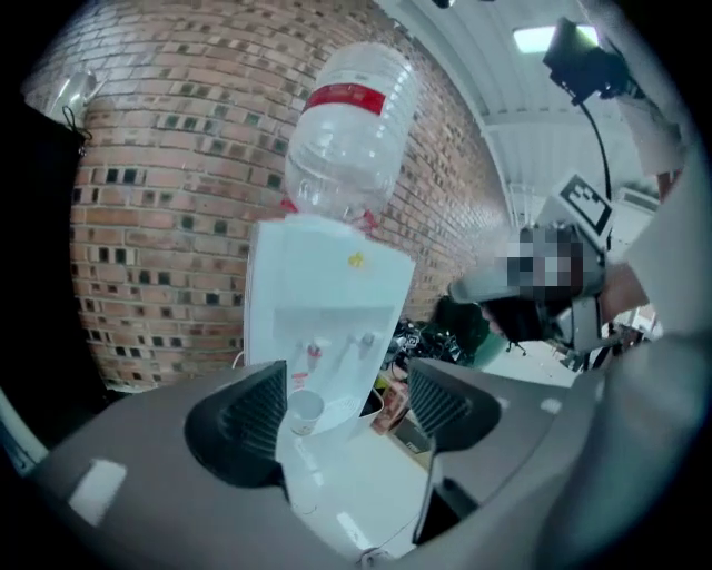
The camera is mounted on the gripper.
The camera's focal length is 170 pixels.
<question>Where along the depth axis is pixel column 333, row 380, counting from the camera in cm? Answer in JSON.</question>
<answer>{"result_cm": 32.4}</answer>
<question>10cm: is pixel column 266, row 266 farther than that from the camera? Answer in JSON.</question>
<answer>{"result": true}</answer>
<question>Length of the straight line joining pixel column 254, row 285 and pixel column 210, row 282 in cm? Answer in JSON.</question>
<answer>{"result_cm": 44.6}</answer>
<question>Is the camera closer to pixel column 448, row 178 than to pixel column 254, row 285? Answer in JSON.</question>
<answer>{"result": false}</answer>
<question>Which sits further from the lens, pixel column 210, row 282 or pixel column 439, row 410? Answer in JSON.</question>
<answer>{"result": "pixel column 210, row 282"}</answer>
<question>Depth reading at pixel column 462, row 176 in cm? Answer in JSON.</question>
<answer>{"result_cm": 110.3}</answer>
